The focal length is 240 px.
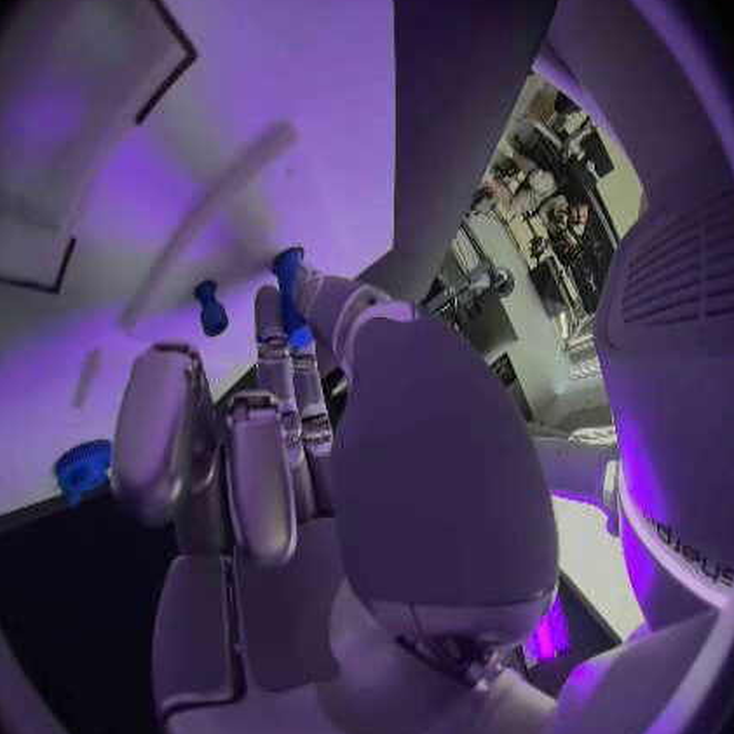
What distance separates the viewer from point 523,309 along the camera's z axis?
2.449 metres

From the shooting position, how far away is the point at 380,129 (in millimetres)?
97

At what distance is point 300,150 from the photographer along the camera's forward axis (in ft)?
0.266

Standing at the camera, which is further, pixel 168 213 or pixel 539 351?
pixel 539 351

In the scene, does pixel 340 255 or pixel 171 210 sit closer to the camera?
pixel 171 210

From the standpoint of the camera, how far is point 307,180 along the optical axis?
0.097 metres

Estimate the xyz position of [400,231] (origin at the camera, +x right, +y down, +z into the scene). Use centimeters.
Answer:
(3.2, -10.4, 21.0)

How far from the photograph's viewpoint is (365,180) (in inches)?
4.82

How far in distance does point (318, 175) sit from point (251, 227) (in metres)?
0.038

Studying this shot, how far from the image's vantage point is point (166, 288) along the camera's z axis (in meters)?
0.080

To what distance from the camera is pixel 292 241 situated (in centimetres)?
12.1

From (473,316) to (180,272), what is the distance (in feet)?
5.143

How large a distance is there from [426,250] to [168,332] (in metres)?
0.300

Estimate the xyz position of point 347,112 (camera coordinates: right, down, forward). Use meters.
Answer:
(-0.007, -0.088, 0.079)

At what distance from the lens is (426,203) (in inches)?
7.66

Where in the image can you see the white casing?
(703, 544)

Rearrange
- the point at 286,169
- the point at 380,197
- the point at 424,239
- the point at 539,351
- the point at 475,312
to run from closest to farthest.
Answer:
the point at 286,169, the point at 380,197, the point at 424,239, the point at 475,312, the point at 539,351

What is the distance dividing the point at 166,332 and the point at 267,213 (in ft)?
0.251
